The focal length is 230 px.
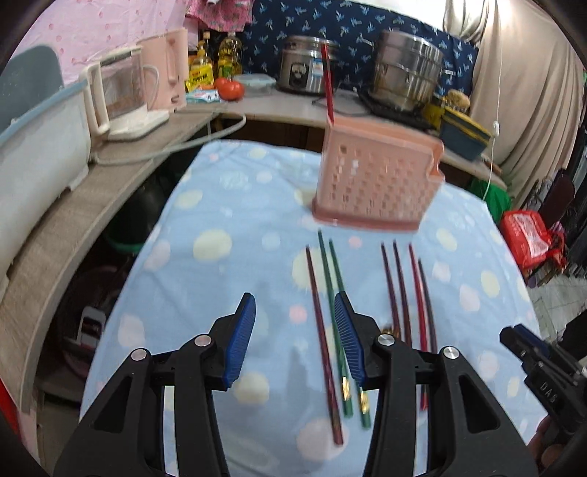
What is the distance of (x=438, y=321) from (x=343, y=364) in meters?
0.143

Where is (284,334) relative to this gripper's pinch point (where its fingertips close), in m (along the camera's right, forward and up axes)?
(-0.010, 0.086, -0.064)

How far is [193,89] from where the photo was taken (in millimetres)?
632

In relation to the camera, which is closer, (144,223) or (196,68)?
(144,223)

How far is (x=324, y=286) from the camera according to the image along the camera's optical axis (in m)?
0.261

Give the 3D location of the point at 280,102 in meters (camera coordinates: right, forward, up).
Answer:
(-0.044, 0.675, 0.464)

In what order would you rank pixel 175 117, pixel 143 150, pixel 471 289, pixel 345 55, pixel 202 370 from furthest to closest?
pixel 345 55 → pixel 175 117 → pixel 143 150 → pixel 471 289 → pixel 202 370

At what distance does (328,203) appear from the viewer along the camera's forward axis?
31.6 centimetres

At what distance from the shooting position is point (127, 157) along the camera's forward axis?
31.7cm

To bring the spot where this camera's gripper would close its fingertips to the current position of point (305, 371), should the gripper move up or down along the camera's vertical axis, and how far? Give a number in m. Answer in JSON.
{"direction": "down", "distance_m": 0.095}

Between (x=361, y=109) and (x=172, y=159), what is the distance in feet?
2.306

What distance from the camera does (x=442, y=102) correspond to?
0.711 m

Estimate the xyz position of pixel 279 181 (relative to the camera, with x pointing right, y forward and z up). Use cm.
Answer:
(-2.6, 39.6, 10.2)

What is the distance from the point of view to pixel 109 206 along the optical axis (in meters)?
0.231

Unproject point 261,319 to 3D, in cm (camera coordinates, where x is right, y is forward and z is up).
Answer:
(-3.4, 22.5, -8.6)

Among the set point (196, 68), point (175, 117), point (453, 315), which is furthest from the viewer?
point (196, 68)

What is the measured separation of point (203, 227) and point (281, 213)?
4.66 inches

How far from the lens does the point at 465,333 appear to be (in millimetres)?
218

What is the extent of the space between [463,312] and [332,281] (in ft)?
0.663

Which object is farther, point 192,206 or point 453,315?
point 192,206

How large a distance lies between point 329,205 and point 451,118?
2.234 feet

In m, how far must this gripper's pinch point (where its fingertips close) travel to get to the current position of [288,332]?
0.108

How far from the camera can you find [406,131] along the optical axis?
27.6 cm

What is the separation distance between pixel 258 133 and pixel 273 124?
7.3cm

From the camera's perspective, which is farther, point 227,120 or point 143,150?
point 227,120

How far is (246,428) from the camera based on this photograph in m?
0.146

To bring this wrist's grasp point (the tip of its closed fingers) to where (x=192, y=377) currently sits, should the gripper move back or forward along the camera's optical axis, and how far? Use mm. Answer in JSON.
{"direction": "back", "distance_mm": 75}
